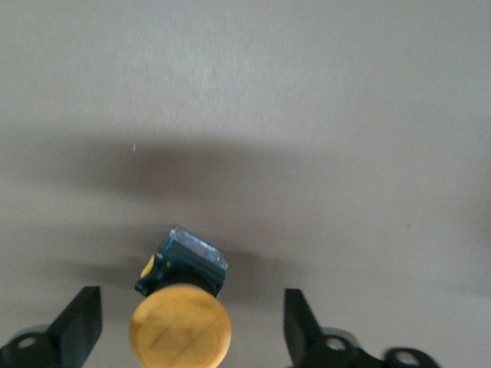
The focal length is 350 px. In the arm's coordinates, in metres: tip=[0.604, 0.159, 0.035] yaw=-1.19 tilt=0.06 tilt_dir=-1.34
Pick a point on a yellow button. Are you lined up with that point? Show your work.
Yellow button: at (179, 331)
Where the gripper would land: (196, 300)
Error right in the image ≈ -0.006 m
Error up in the image ≈ 0.008 m (measured parallel to the ground, though from here the point appears below the landing spot)
Image right, in the arm's axes = (cos(yaw), sin(yaw)) = (cos(-1.19), sin(-1.19)) = (0.372, -0.928)
Image up, in the arm's axes = (-sin(yaw), cos(yaw)) = (0.928, 0.372)
Move = error right · image right + error up · image up = -0.006 · (0.372, -0.928) + 0.008 · (0.928, 0.372) = (0.005, 0.009) m
Goal = tip + move = (0.604, 0.159) + (0.005, 0.009) = (0.609, 0.168) m
Distance to move = √(0.005² + 0.009²) = 0.010 m
Lined up (within 0.02 m)? 0.010 < 0.02, so yes
